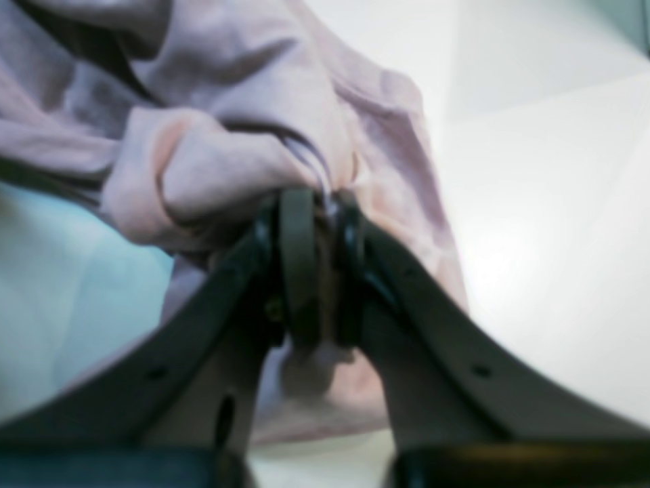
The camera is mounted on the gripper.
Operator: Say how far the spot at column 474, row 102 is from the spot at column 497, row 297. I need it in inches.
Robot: About 5.0 inches
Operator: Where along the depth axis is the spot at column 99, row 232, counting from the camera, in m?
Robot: About 0.189 metres
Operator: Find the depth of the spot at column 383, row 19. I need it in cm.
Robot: About 24.0 centimetres
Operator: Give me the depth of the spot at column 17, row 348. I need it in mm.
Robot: About 176 millimetres
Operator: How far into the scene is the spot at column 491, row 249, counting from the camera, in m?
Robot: About 0.230 metres
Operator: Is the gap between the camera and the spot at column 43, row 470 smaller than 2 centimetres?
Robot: No
